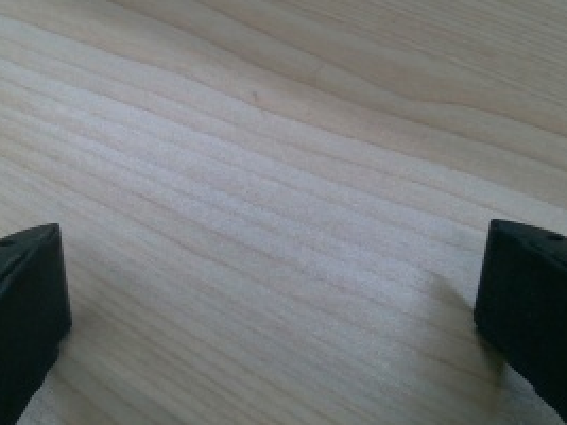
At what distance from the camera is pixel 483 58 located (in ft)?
0.471

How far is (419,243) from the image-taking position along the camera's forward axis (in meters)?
0.113

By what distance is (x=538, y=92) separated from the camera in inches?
5.48

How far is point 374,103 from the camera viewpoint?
13.2cm

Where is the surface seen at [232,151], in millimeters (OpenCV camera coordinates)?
(-14, -16, 120)

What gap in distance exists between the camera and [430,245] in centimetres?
11.3

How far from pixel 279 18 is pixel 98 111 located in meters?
0.063

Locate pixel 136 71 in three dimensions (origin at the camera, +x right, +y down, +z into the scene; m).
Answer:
(-0.043, -0.041, 0.130)

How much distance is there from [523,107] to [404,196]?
0.157 feet

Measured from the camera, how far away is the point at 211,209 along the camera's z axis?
11.2 cm

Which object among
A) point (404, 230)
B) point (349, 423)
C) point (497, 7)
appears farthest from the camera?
point (497, 7)

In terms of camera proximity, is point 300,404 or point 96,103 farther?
point 96,103

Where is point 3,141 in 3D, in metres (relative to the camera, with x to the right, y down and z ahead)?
(-0.074, -0.019, 0.115)

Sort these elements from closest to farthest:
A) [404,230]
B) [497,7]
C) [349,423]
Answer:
[349,423] → [404,230] → [497,7]

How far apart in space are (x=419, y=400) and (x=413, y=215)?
4.2 cm

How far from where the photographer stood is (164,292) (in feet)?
0.333

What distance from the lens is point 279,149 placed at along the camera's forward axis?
0.122 m

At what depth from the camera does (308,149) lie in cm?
12.3

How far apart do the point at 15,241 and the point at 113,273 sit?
0.032 m

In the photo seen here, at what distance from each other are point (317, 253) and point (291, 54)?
0.064m

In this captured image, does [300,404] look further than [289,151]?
No

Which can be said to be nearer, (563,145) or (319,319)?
(319,319)

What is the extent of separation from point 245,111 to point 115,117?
35 millimetres
